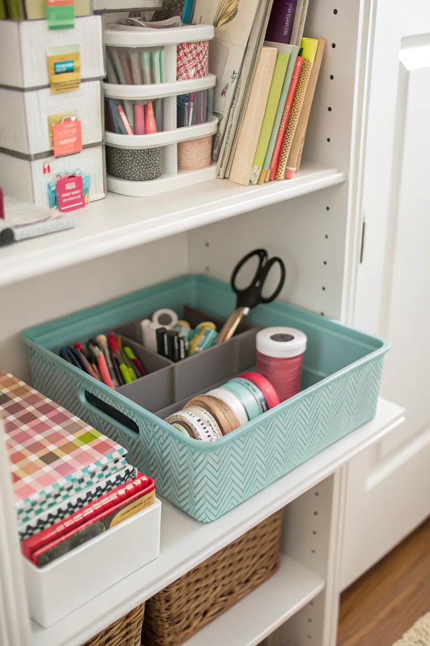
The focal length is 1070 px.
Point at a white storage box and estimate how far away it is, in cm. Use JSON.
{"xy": [92, 566], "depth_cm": 103.5}
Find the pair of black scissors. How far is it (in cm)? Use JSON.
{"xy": [251, 290], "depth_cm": 140.6}
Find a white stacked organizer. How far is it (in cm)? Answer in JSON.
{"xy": [167, 109], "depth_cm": 116.4}
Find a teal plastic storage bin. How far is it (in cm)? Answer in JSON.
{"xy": [250, 443], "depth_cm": 114.3}
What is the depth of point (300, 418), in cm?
120.1
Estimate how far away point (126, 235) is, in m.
1.068
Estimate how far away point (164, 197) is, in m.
1.169
